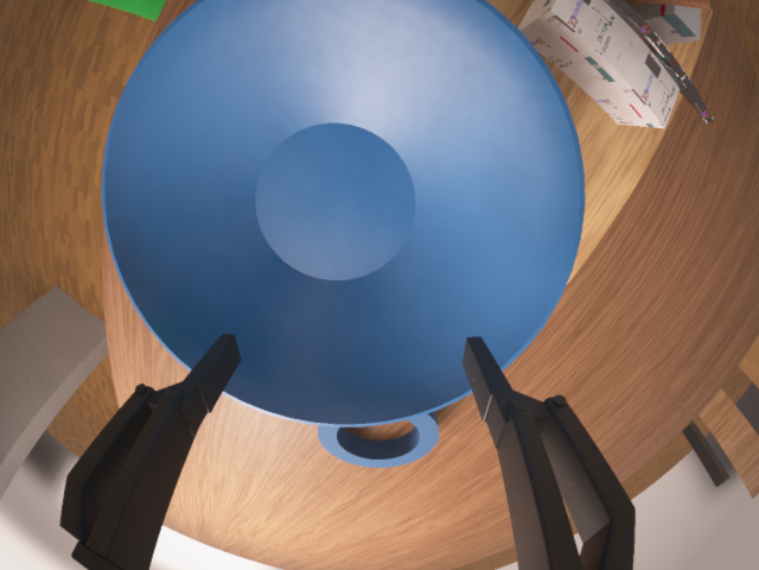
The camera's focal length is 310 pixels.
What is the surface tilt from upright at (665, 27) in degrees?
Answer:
approximately 0 degrees
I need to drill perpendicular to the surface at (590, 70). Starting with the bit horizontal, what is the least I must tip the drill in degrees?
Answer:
approximately 0 degrees
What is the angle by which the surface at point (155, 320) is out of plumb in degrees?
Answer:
approximately 30 degrees
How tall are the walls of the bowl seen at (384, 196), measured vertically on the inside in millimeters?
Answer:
approximately 62mm
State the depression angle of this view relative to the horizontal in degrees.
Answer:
approximately 63 degrees
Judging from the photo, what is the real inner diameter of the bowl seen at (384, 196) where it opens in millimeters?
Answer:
approximately 245mm
